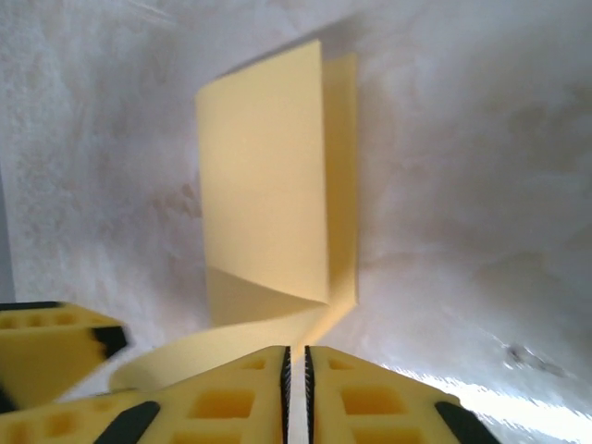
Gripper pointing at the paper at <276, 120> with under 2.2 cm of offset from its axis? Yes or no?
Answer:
No
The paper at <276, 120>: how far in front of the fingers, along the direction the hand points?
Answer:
About 0.090 m.
